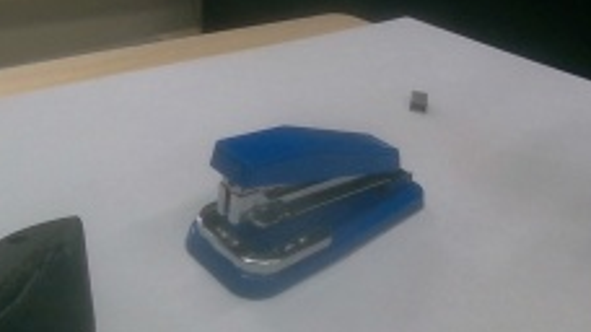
Q1. What's the biggest dimension of the stapler at <317, 190>?
A: 23.0 cm
B: 11.1 cm
A1. B

Q2. Quick check: width of the stapler at <317, 190>?
A: 4.1 cm
B: 7.0 cm
A2. B

